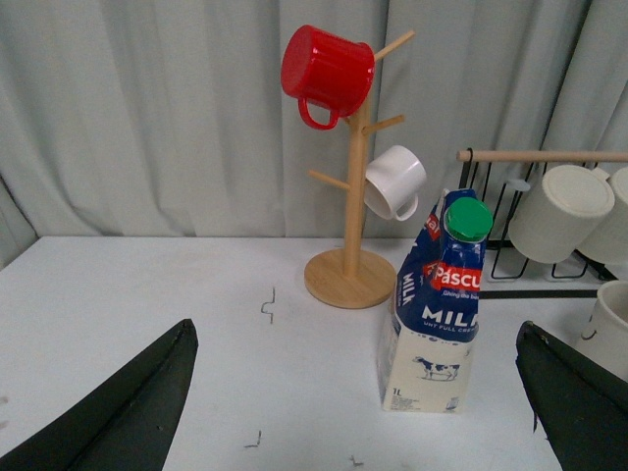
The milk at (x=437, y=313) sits 29.7 centimeters from the camera.
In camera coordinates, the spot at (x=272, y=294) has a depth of 52.2 centimeters.
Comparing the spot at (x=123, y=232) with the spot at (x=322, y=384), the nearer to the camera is the spot at (x=322, y=384).
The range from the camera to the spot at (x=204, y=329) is 46.6 centimeters.
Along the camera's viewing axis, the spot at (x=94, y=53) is 46.0 centimeters out.
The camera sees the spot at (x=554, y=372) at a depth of 8.5 centimeters.
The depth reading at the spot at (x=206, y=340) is 45.0 centimeters.
